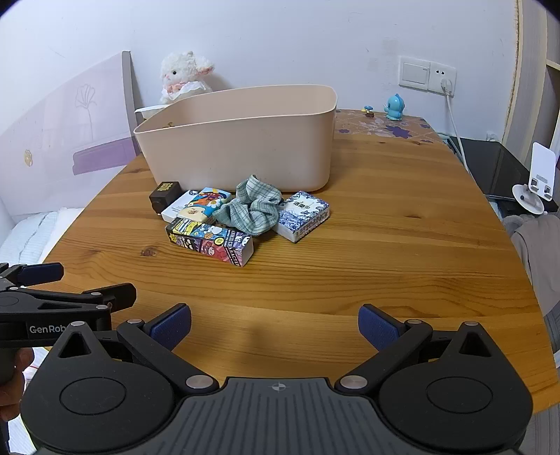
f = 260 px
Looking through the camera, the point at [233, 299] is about 0.249 m away.
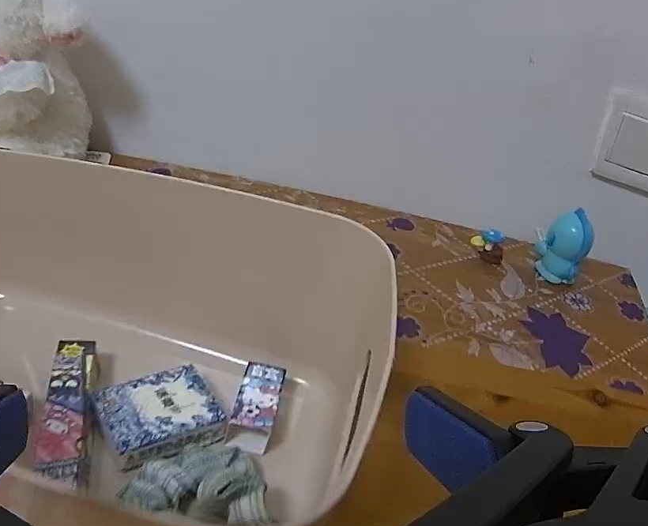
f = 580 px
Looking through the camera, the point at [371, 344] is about 0.279 m away.
